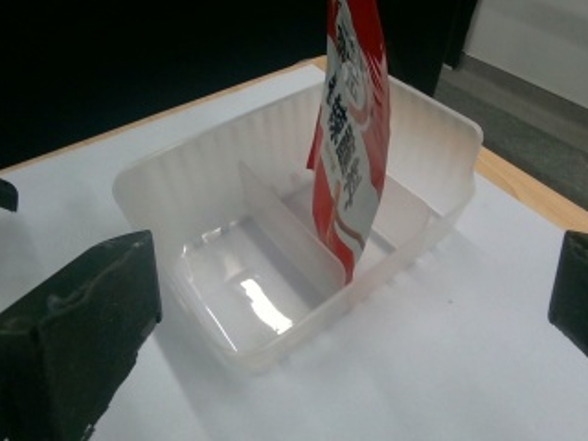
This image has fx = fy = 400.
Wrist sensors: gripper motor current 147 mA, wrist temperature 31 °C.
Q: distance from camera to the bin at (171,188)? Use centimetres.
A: 29.9 cm
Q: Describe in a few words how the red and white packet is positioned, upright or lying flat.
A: Upright
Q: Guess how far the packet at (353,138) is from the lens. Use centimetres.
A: 23.5 cm
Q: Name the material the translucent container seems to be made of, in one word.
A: Plastic
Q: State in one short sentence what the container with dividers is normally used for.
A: It is used for holding and sorting small items.
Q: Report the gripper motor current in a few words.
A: 147 mA
